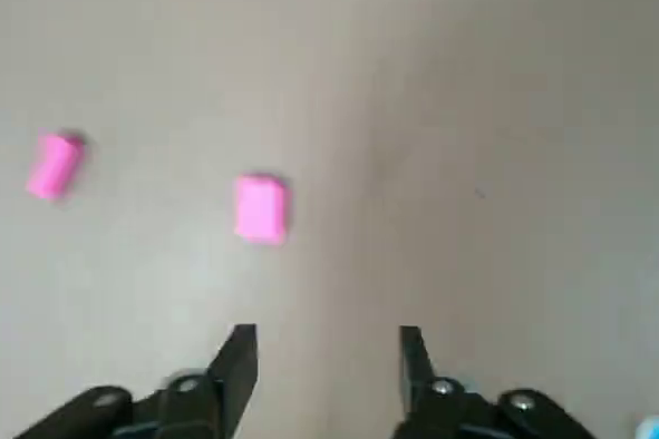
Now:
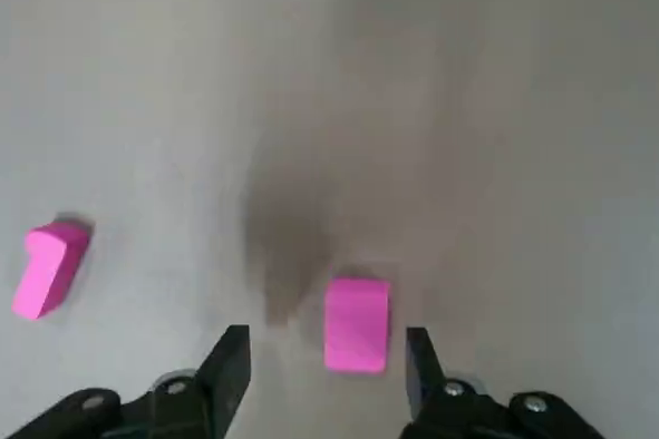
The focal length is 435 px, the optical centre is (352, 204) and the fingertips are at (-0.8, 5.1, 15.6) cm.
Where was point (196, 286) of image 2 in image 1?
[160, 185]
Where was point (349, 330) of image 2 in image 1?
[255, 213]
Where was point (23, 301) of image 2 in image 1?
[36, 184]
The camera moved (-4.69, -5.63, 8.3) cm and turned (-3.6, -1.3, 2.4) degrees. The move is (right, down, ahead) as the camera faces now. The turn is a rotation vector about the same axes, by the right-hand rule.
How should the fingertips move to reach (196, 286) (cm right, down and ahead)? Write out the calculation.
Match in image 1: (160, 185)
Lens distortion: small
With the camera's turn undone = (160, 185) rotated by (3.6, 1.3, -2.4) degrees = (170, 166)
Shift in y = 166 - 286 = -120 px
Pixels from centre = 166 - 204 = -38 px
Depth = (focal length * move down - pixels from centre * move ahead) / shift = (435 * (-5.63) - (-38) * 8.3) / (-120) = (-2449.05 - (-315.4)) / (-120) = -2133.65 / (-120) = 17.8 cm
Right of the camera = (x - centre x) * depth / focal length = (196 - 352) * 17.8 / 435 = -6.4 cm
Down from the camera = (y - centre y) * depth / focal length = (286 - 204) * 17.8 / 435 = 3.4 cm
Offset = (right, down, depth) - fingertips = (-6.4, 3.4, 17.8) - (-0.8, 5.1, 15.6) = (-5.6, -1.7, 2.2) cm
Is that point where the fingertips would close? no
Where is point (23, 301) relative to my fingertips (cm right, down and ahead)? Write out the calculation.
Match in image 1: (36, 184)
Lens distortion: small
With the camera's turn undone = (36, 184) rotated by (3.6, 1.3, -2.4) degrees = (49, 170)
Shift in y = 170 - 301 = -131 px
Pixels from centre = 170 - 204 = -34 px
Depth = (focal length * move down - pixels from centre * move ahead) / shift = (435 * (-5.63) - (-34) * 8.3) / (-131) = (-2449.05 - (-282.2)) / (-131) = -2166.85 / (-131) = 16.5 cm
Right of the camera ≈ -12.6 cm
Down from the camera ≈ 3.8 cm
Offset = (right, down, depth) - fingertips = (-12.6, 3.8, 16.5) - (-0.8, 5.1, 15.6) = (-11.8, -1.3, 0.9) cm
Is that point where the fingertips would close? no
